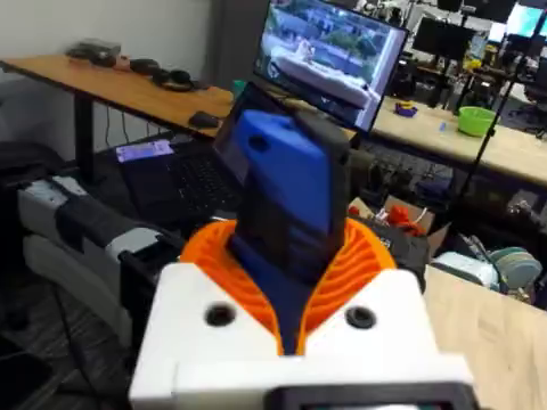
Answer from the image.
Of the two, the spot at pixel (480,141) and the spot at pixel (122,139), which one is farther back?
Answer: spot at pixel (122,139)
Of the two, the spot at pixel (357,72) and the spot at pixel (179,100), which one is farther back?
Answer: spot at pixel (179,100)
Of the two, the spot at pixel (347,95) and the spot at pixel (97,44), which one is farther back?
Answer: spot at pixel (97,44)
